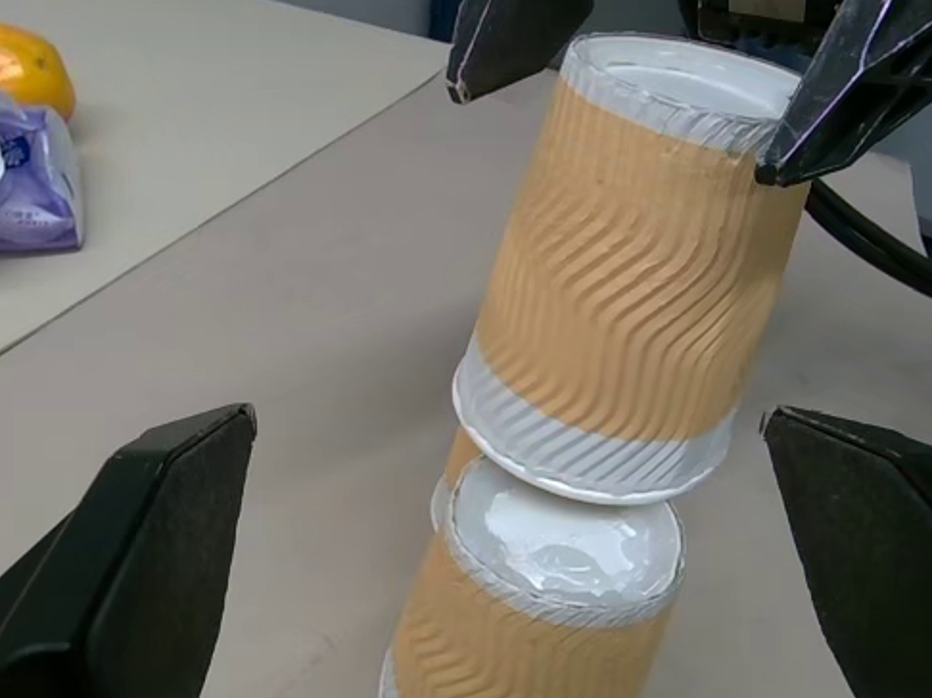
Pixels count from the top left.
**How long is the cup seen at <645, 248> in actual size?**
approximately 3.7 inches

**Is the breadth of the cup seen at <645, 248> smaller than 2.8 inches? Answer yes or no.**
yes

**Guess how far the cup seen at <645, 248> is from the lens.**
approximately 5.2 inches

